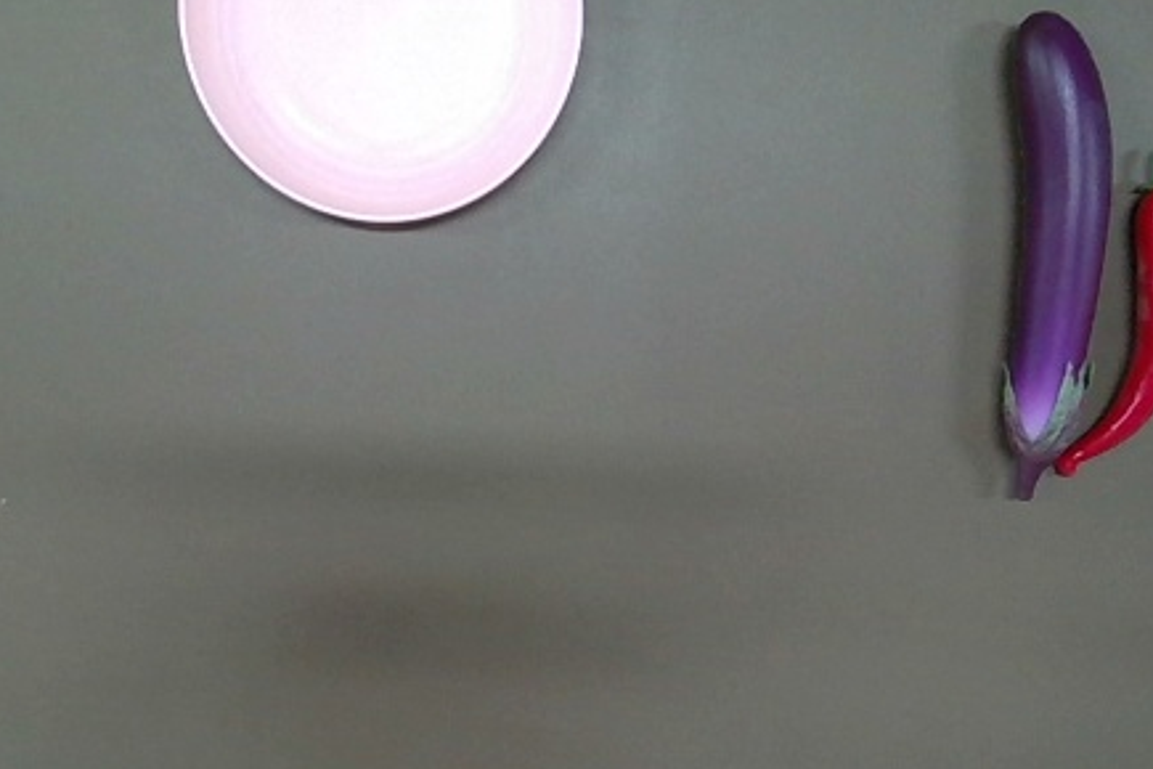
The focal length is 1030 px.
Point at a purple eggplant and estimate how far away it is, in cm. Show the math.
Location: (1056, 91)
Endpoints: (1052, 458), (1065, 20)
Size in the image = √((1065 - 1052)² + (458 - 20)²) = 438 px
True size ≈ 22.1 cm
Depth = focal length × true size / size in the image = 1030 × 22.1 / 438 = 52.0 cm
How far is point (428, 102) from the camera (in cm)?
52.4
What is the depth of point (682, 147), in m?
0.538
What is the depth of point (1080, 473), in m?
0.575
